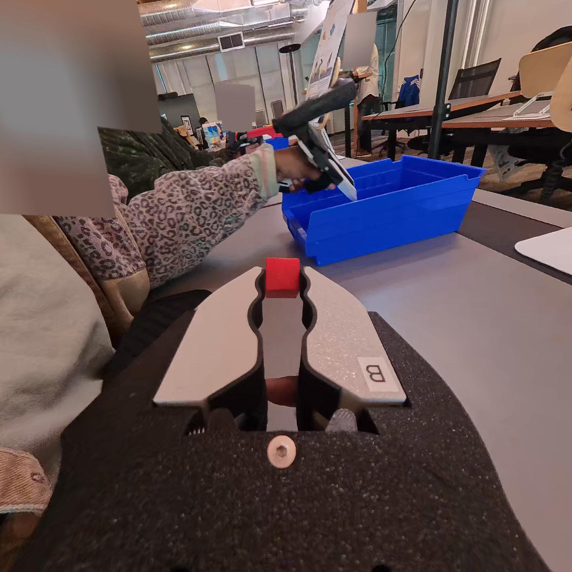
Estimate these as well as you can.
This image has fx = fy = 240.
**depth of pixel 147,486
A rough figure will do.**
Around 4cm.

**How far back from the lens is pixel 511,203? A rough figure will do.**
Around 48cm.

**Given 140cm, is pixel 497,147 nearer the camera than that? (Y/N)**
N.

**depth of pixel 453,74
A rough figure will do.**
Around 453cm.

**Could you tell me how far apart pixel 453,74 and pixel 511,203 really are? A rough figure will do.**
Around 619cm.

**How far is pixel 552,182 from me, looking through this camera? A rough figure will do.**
Around 131cm.

